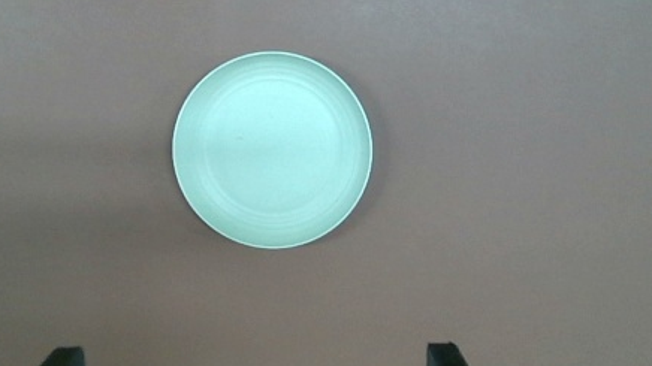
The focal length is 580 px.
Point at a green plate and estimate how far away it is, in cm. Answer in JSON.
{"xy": [274, 150], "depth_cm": 66.6}
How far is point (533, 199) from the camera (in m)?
0.670
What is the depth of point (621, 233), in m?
0.672
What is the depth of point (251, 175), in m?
0.672
